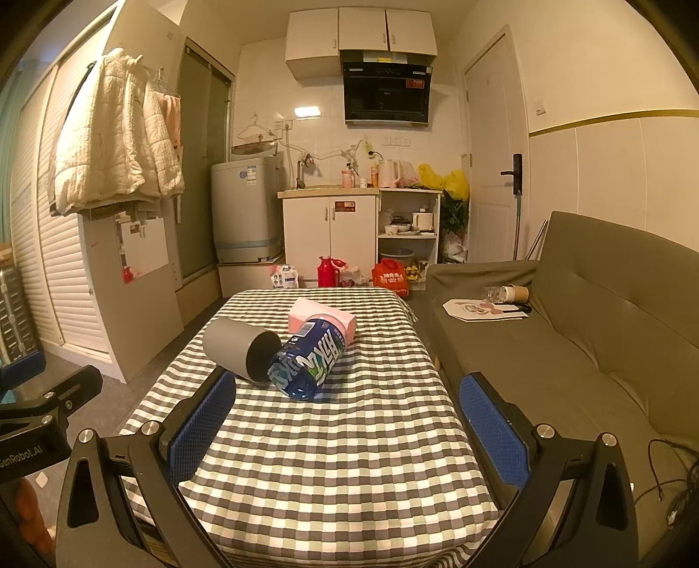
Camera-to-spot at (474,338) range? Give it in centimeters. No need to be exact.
81 cm.
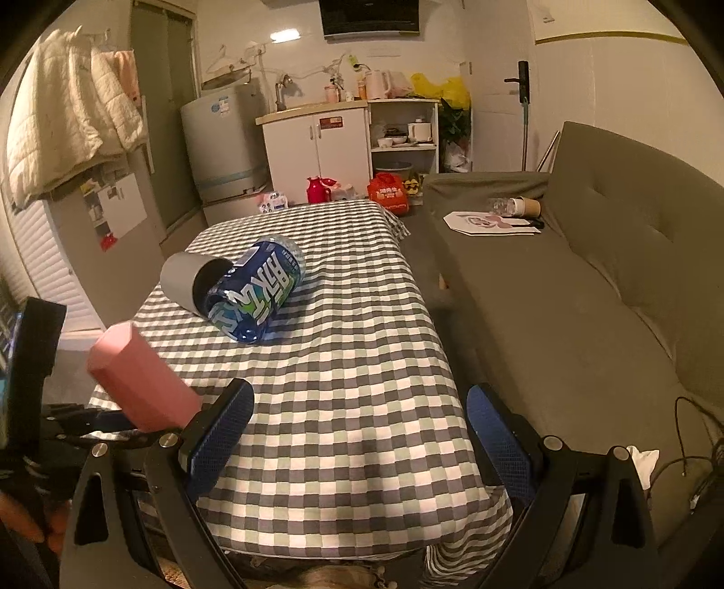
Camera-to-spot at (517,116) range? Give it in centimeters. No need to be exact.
109 cm.
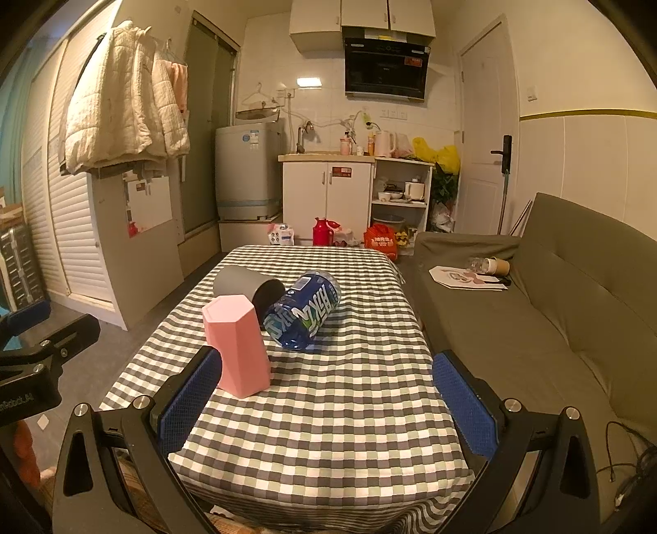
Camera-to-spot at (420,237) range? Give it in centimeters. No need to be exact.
110 cm.
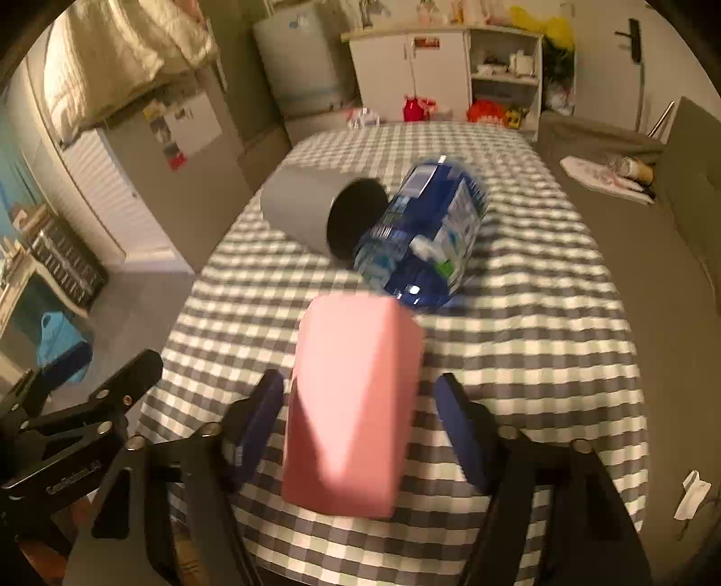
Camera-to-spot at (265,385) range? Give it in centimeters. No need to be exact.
10 cm.
